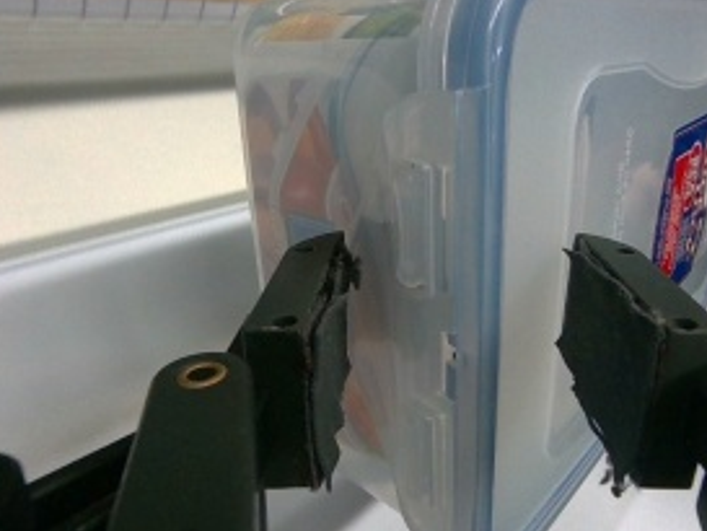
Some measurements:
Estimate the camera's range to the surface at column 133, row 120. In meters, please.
Approx. 0.304 metres
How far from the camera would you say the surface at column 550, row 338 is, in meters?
Approx. 0.125 metres
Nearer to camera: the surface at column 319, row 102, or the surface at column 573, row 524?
The surface at column 319, row 102
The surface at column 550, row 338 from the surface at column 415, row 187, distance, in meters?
Approx. 0.054 metres
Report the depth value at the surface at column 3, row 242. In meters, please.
Approx. 0.232 metres
